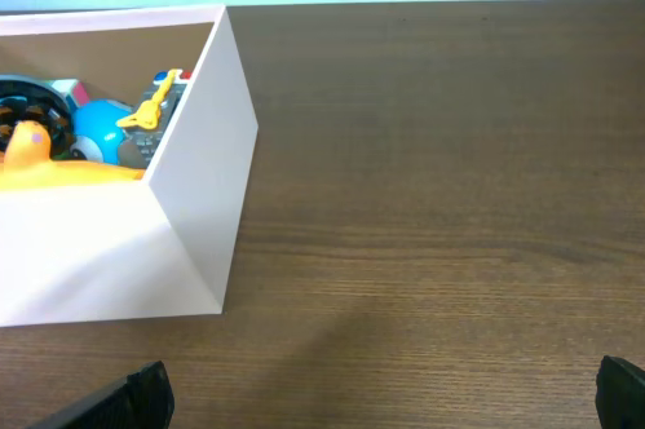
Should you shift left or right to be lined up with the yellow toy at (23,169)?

left

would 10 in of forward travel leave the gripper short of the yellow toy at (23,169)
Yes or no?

no

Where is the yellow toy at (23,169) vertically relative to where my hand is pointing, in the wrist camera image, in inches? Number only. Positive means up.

+0.2

